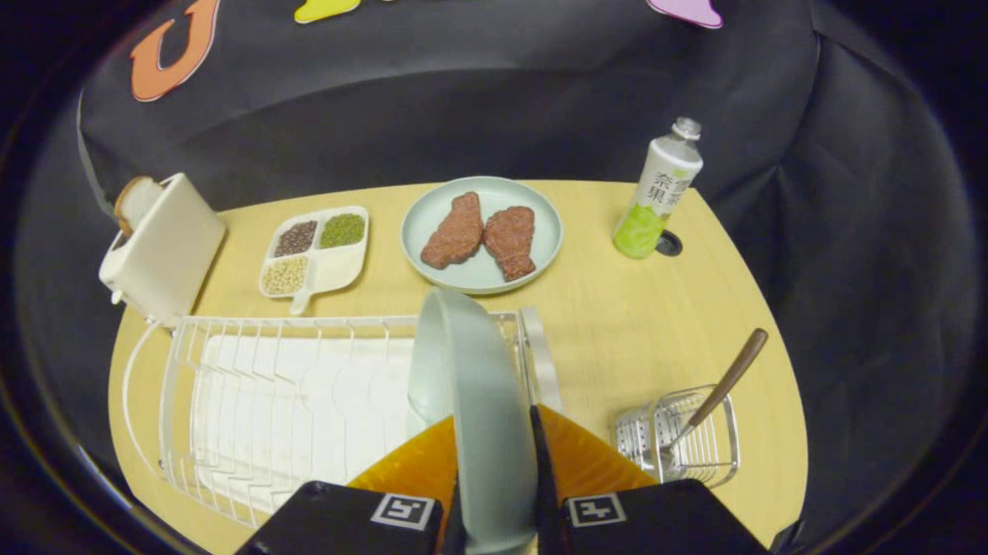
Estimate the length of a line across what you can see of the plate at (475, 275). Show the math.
True size ≈ 21.2 cm
Edge pixels: (401, 235), (561, 235)
Size in pixels = 561 - 401 = 160 px
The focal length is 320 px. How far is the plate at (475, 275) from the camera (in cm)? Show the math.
Depth = focal length * true size / size in pixels = 320 * 21.2 / 160 = 42.4 cm
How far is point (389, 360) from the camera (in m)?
0.307
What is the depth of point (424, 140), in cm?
51.2
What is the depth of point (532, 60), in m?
0.402
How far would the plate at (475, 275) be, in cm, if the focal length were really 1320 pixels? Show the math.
Depth = focal length * true size / size in pixels = 1320 * 21.2 / 160 = 174.9 cm
